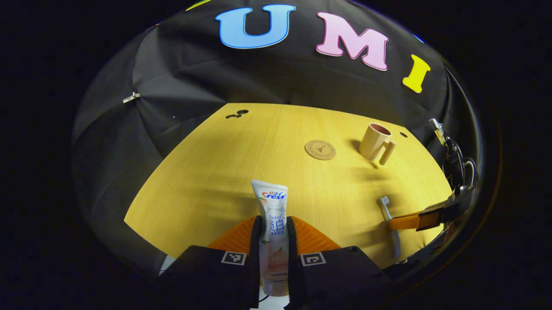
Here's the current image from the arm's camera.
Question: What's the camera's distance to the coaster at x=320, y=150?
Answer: 390 mm

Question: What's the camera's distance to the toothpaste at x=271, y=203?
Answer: 134 mm

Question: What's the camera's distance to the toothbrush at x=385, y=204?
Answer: 229 mm

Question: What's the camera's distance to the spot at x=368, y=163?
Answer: 346 mm

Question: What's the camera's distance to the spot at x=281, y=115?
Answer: 586 mm

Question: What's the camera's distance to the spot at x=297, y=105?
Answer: 690 mm

